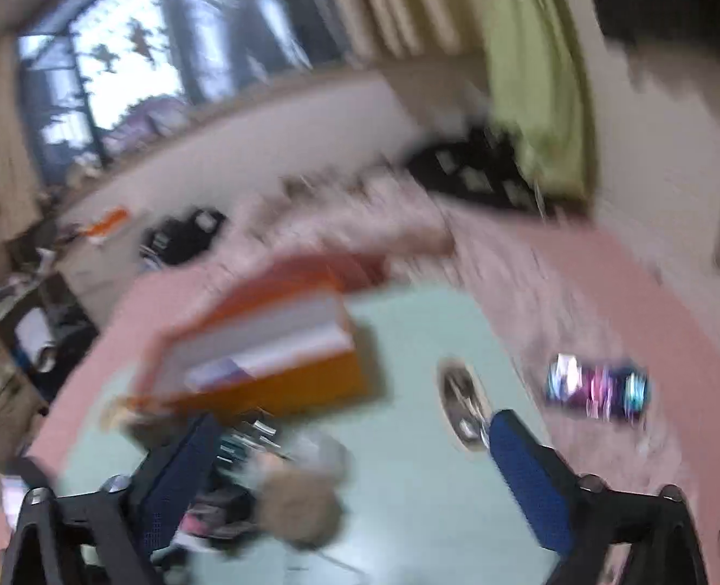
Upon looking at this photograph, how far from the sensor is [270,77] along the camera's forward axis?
4.060 ft

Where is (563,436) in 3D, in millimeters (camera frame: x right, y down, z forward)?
(275, 186, 357)

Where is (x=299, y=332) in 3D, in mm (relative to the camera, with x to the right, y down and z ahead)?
(-72, 47, 389)

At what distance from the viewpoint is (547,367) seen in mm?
450

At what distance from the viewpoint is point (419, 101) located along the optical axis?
1216 millimetres

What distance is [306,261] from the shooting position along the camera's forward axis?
55.1cm

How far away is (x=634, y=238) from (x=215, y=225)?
152.7 centimetres

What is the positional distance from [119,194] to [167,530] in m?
1.90

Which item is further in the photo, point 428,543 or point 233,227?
point 233,227

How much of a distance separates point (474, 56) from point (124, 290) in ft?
6.02

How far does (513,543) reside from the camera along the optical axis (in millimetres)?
154

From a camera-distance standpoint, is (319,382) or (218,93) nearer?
(319,382)

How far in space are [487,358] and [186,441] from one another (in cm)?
27.7

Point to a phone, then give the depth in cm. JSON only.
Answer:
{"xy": [596, 389], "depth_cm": 36.5}

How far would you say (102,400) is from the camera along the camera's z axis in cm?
40.7

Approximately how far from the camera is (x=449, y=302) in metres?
0.38

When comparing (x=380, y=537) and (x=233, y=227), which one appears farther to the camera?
(x=233, y=227)

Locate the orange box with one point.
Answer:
(277, 362)

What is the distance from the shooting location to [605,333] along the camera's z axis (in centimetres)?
45.6
